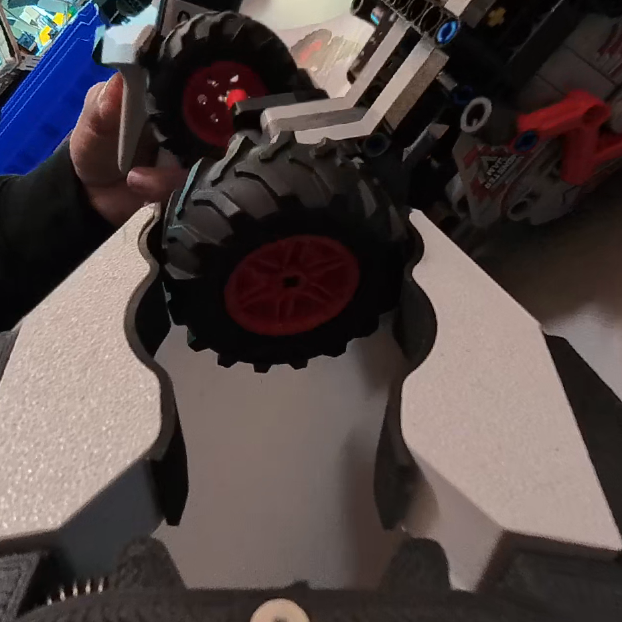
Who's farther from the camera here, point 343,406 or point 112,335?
point 343,406
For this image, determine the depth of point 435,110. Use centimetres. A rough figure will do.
13 cm
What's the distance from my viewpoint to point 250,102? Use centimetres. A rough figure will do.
17 cm
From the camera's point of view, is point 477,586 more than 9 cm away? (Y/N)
N
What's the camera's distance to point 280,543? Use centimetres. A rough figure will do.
18 cm
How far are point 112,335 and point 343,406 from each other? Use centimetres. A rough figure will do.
11 cm
